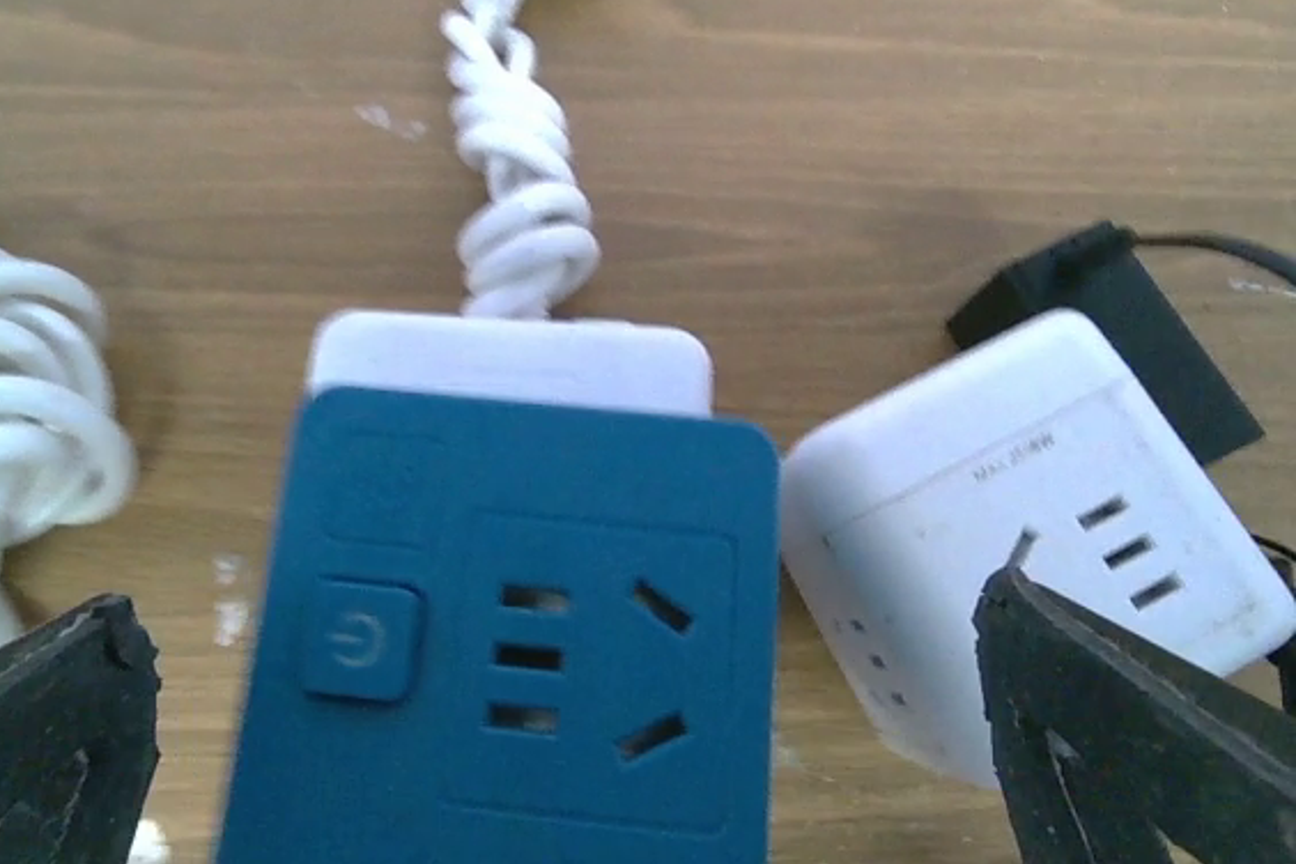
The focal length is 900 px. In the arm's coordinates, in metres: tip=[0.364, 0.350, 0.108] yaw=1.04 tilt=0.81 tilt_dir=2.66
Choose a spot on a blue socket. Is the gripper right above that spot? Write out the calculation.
Blue socket: at (504, 653)
Spot straight below the gripper: (571, 644)
Offset right in the picture: about -0.008 m
Offset up in the picture: about -0.001 m
Picture right, in the arm's axes = (cos(yaw), sin(yaw)) = (cos(1.04), sin(1.04)) = (0.506, 0.862)
Picture up, in the arm's axes = (-sin(yaw), cos(yaw)) = (-0.862, 0.506)
Move = offset right * picture right + offset up * picture up = -0.008 * (0.506, 0.862) + (-0.001) * (-0.862, 0.506) = (-0.003, -0.007) m
Target = tip + move = (0.364, 0.350) + (-0.003, -0.007) = (0.361, 0.343) m
Distance to move = sqrt((-0.003)^2 + (-0.007)^2) = 0.008 m
Lined up (within 0.02 m)? 0.008 < 0.02, so yes
